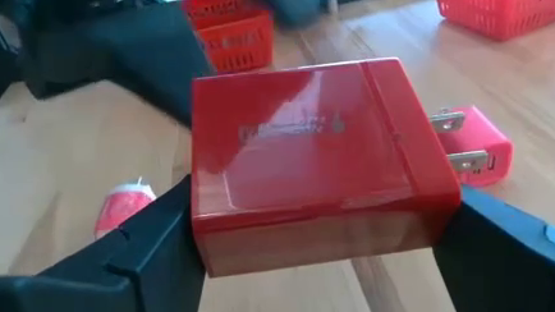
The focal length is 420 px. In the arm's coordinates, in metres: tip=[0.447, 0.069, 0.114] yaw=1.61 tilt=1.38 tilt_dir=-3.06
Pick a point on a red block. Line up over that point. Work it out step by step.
Red block: pixel (325, 182)
Where the gripper would land: (327, 187)
Offset right in the picture ≈ 0.001 m
Offset up in the picture ≈ -0.017 m
Picture right, in the arm's axes = (cos(yaw), sin(yaw)) = (cos(1.61), sin(1.61)) = (-0.039, 0.999)
Picture up, in the arm's axes = (-sin(yaw), cos(yaw)) = (-0.999, -0.039)
Move = offset right * picture right + offset up * picture up = 0.001 * (-0.039, 0.999) + (-0.017) * (-0.999, -0.039) = (0.017, 0.002) m
New position = tip + move = (0.447, 0.069) + (0.017, 0.002) = (0.464, 0.071) m
Length of the move = sqrt(0.017^2 + 0.002^2) = 0.017 m
Lined up already (within 0.02 m)? 0.017 < 0.02, so yes
